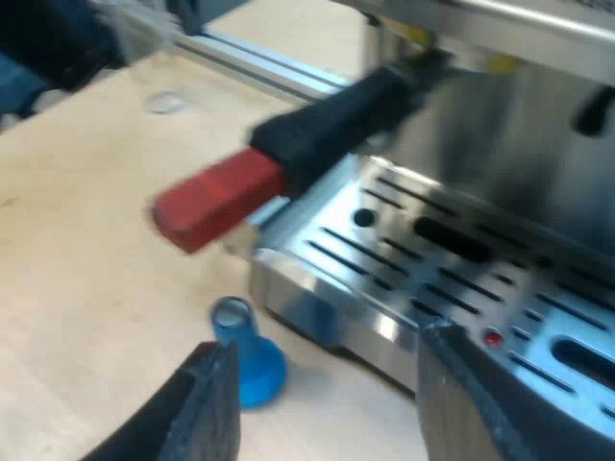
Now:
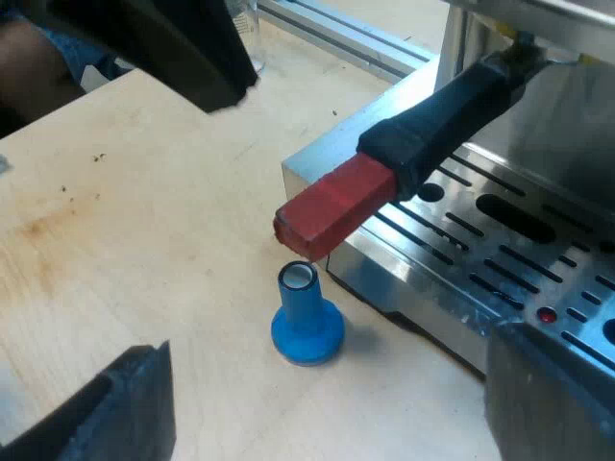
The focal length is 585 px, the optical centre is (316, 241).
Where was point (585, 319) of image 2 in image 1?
[529, 337]
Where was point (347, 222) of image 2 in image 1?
moved
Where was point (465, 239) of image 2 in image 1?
[403, 263]
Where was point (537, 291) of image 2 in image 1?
[479, 312]
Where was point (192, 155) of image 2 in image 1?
[114, 194]
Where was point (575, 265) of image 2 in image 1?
[514, 283]
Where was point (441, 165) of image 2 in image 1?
[374, 189]
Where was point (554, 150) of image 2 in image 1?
[484, 169]
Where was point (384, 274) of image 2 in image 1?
[322, 304]
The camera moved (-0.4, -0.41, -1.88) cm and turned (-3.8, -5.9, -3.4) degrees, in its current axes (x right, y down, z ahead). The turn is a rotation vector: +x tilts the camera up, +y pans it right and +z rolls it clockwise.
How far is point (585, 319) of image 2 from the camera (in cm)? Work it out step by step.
Match in image 1: (529, 337)
Lens distortion: small
With the camera's turn undone = (529, 337) rotated by (3.8, 5.9, 3.4) degrees = (592, 315)
Disparity in x = 592 - 585 = 7 px, too small to triangulate
Depth by eye ≈ 33.6 cm
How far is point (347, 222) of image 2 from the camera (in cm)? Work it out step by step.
Match in image 1: it moved, so can't triangulate
Depth by eye ≈ 21.9 cm
